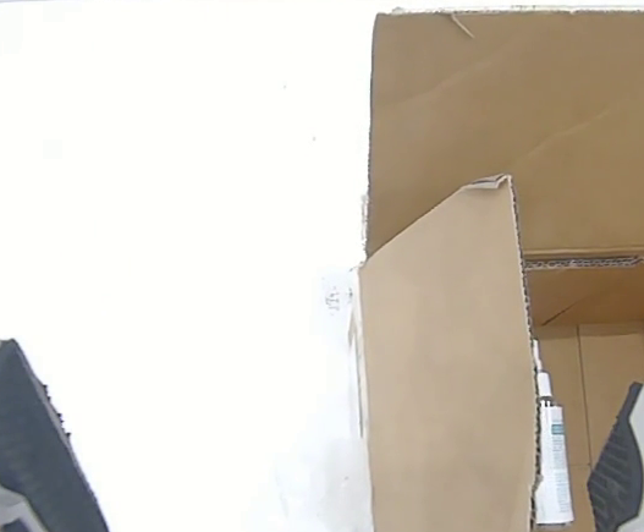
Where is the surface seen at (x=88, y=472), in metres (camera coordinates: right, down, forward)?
(-0.179, 0.157, 0.428)

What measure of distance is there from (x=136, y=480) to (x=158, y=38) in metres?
0.38

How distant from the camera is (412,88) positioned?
0.836 feet

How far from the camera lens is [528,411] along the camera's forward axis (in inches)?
7.14

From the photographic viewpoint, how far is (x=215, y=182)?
0.51m

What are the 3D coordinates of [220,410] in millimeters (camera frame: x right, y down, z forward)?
(-79, 112, 445)

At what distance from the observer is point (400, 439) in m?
0.25

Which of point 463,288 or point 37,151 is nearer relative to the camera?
point 463,288

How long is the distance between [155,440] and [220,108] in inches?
11.23

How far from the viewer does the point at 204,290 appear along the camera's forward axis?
18.71 inches

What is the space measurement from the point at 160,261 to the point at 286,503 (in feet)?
0.72

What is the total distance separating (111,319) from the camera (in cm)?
46.6

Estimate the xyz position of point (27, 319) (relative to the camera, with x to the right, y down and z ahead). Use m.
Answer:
(-0.236, 0.042, 0.466)

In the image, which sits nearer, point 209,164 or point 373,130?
point 373,130

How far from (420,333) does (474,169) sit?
3.37 inches

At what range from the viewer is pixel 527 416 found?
182mm

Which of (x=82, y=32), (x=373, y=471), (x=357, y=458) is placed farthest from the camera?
(x=82, y=32)

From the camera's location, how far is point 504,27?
0.789 ft

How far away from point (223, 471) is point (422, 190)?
27.0cm

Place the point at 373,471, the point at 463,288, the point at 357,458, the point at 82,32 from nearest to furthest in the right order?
the point at 463,288
the point at 373,471
the point at 357,458
the point at 82,32

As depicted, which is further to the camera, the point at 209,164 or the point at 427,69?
the point at 209,164

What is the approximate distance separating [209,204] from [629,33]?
0.34 meters

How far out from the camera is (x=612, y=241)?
1.021 ft
